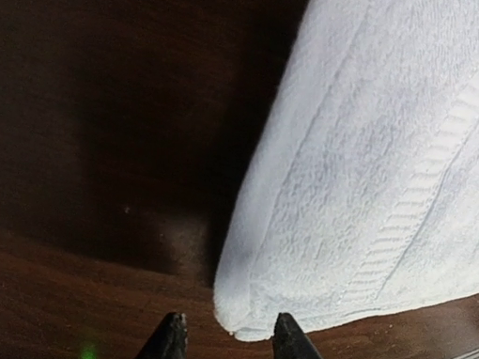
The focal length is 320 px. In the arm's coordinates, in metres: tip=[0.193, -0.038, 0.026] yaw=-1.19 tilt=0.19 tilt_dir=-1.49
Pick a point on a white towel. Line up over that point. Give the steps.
White towel: pixel (377, 207)
Where the gripper would land: (218, 284)
Error right in the picture ≈ 0.057 m
Error up in the picture ≈ 0.028 m
Picture right, in the arm's axes = (cos(yaw), sin(yaw)) = (cos(-1.19), sin(-1.19)) = (0.372, -0.928)
Picture up, in the arm's axes = (-sin(yaw), cos(yaw)) = (0.928, 0.372)
Move = error right × picture right + error up × picture up = 0.057 × (0.372, -0.928) + 0.028 × (0.928, 0.372) = (0.047, -0.042) m
New position = tip + move = (0.193, -0.038) + (0.047, -0.042) = (0.240, -0.080) m
Distance to move = √(0.047² + (-0.042)²) = 0.063 m
Lined up to begin with (within 0.02 m)? 0.063 ≥ 0.02, so no
